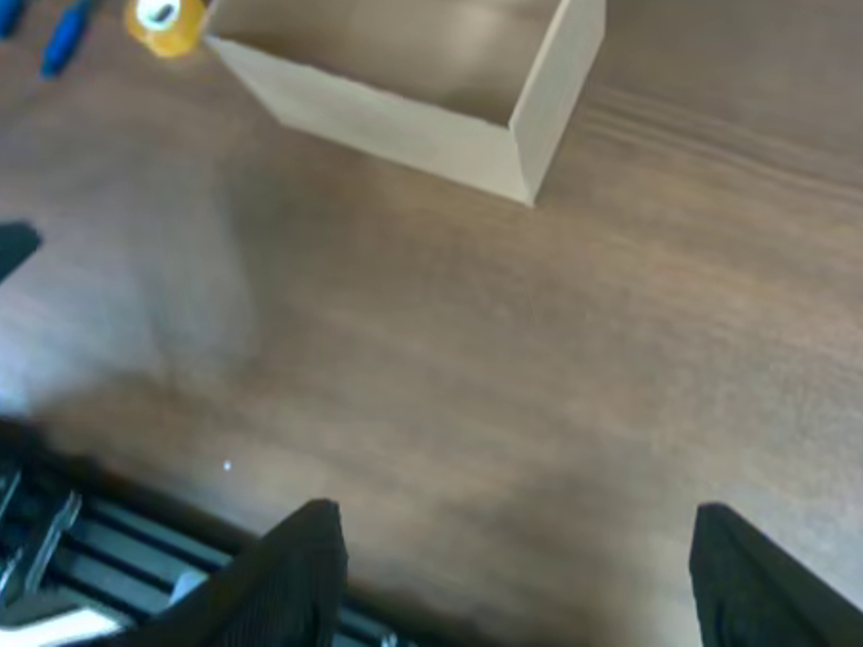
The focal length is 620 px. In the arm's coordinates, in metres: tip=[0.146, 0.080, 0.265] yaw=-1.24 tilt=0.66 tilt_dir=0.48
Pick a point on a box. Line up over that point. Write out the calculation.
Box: pixel (417, 58)
Going straight down, the gripper lands at: (576, 463)
Error right in the image ≈ -0.108 m
Error up in the image ≈ 0.278 m
Image right, in the arm's axes = (cos(yaw), sin(yaw)) = (cos(-1.24), sin(-1.24)) = (0.325, -0.946)
Image up, in the arm's axes = (-sin(yaw), cos(yaw)) = (0.946, 0.325)
Move = error right × image right + error up × image up = -0.108 × (0.325, -0.946) + 0.278 × (0.946, 0.325) = (0.228, 0.193) m
Target = tip + move = (0.146, 0.080) + (0.228, 0.193) = (0.374, 0.273) m
Length of the move = √(0.228² + 0.193²) = 0.299 m
Already lined up (within 0.02 m)? 0.299 ≥ 0.02, so no
